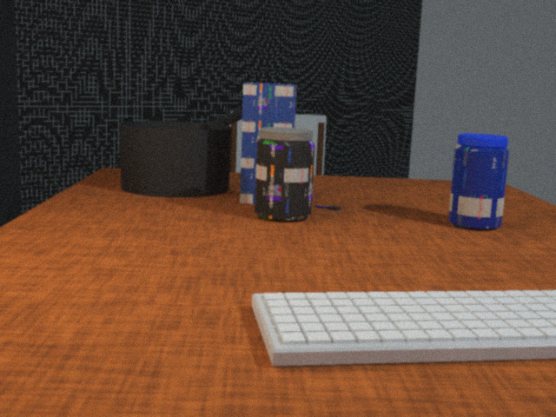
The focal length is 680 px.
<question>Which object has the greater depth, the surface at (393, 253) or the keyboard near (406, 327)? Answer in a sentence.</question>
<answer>The surface at (393, 253) is further away.</answer>
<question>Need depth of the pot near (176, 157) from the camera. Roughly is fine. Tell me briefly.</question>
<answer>113 cm, roughly.</answer>
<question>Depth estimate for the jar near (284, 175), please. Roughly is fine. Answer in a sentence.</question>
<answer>Its depth is about 96 cm.</answer>
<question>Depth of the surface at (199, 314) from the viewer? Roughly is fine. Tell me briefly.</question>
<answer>59 cm or so.</answer>
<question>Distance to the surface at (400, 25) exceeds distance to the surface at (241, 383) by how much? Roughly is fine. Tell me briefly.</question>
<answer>Around 535 cm, I think.</answer>
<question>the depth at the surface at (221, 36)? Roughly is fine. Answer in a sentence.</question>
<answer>It's roughly 450 cm from the lens.</answer>
